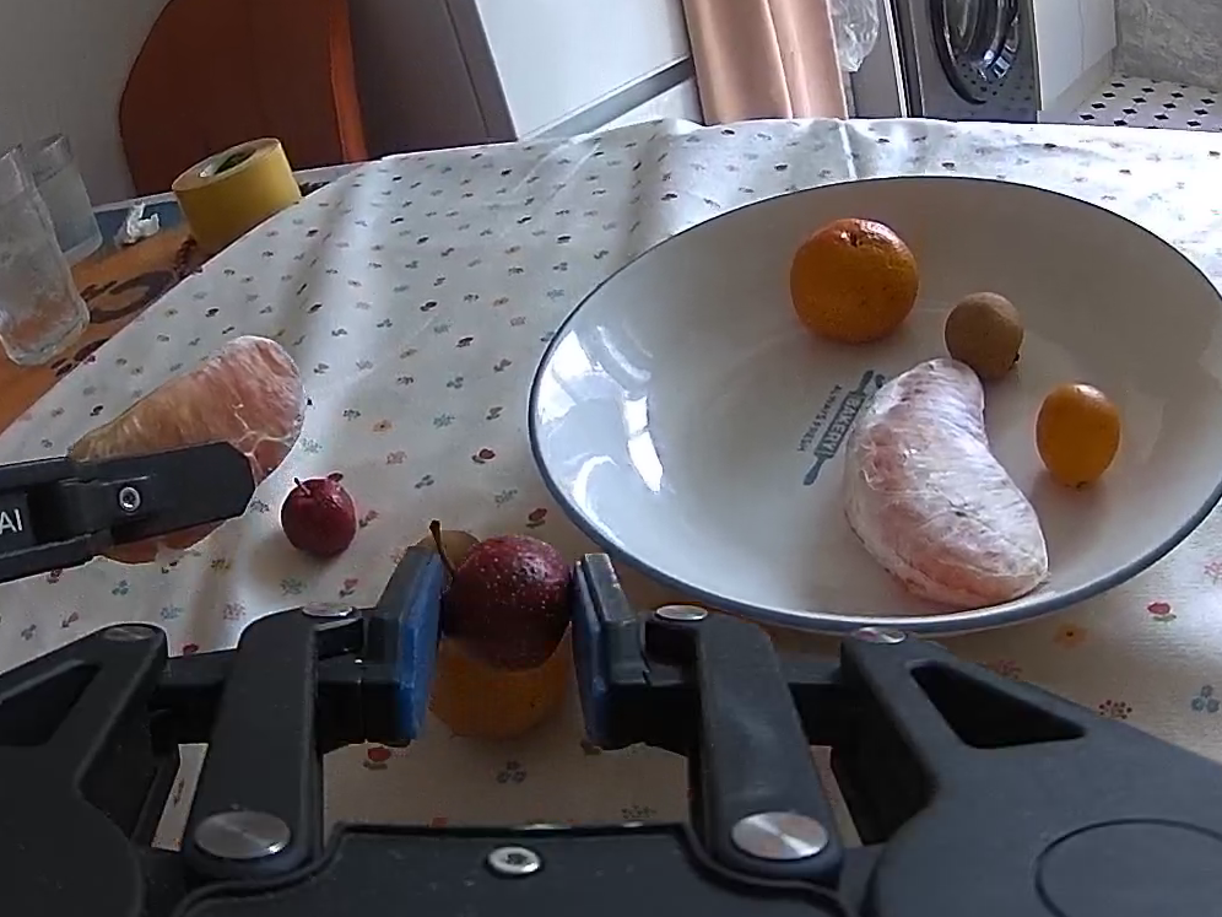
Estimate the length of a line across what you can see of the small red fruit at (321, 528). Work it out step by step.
Physical size: about 2.6 cm
Endpoints: (310, 479), (328, 558)
Apparent size = sqrt((328 - 310)^2 + (558 - 479)^2) = 81 px
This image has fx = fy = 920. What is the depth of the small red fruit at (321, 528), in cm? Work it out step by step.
Distance = focal length * physical size / apparent size = 920 * 2.6 / 81 = 29.5 cm
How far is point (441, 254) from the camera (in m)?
0.457
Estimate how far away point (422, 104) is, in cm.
111.9
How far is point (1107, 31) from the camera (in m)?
2.041
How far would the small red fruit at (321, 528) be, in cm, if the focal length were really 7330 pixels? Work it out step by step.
Distance = focal length * physical size / apparent size = 7330 * 2.6 / 81 = 235.3 cm
